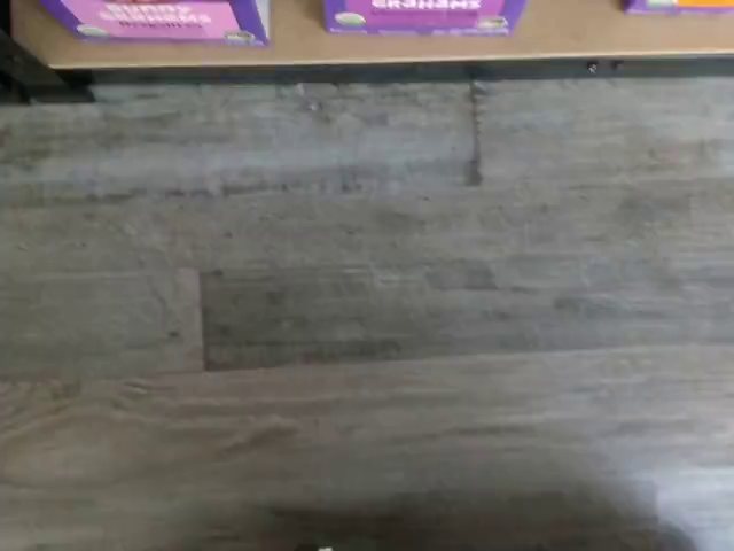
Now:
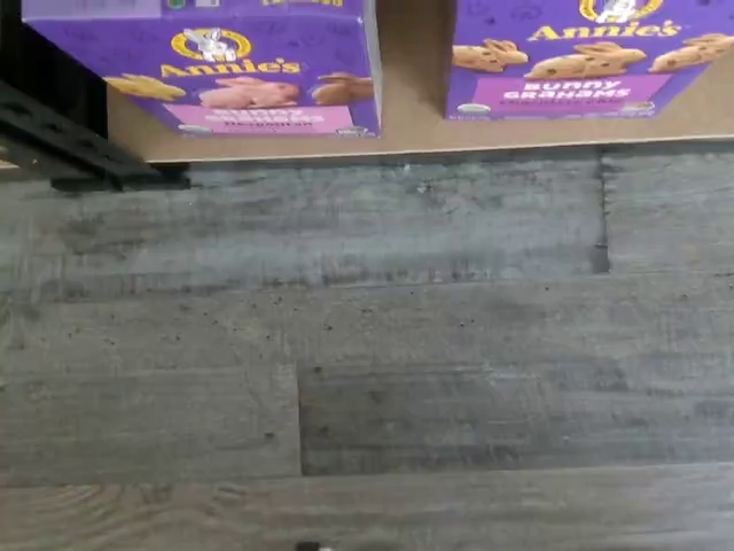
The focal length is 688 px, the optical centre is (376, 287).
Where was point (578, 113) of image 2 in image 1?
[442, 28]
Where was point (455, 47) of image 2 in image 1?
out of view
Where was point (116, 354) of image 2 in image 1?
[24, 259]
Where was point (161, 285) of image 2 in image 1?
[67, 194]
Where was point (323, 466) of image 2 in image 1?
[224, 361]
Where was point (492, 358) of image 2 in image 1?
[378, 262]
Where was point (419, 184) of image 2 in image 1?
[311, 102]
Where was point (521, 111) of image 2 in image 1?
[392, 24]
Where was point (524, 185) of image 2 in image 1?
[406, 105]
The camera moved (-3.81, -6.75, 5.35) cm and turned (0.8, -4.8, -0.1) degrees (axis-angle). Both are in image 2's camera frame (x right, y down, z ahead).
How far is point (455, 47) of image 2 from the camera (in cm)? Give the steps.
Match in image 1: out of view, so can't triangulate
Estimated depth ≈ 34.1 cm
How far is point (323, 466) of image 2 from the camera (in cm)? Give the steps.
Match in image 1: (224, 361)
Lens distortion: small
Corrected for the turn = (224, 361) rotated by (-0.8, 4.8, 0.1) degrees = (283, 369)
Disparity in y = 369 - 466 = -97 px
Pixels from centre = 369 - 287 = 82 px
Depth = (focal length * move down - pixels from centre * move ahead) / disparity = (688 * (-6.75) - 82 * 5.35) / (-97) = (-4644 - 438.7) / (-97) = -5082.7 / (-97) = 52.4 cm
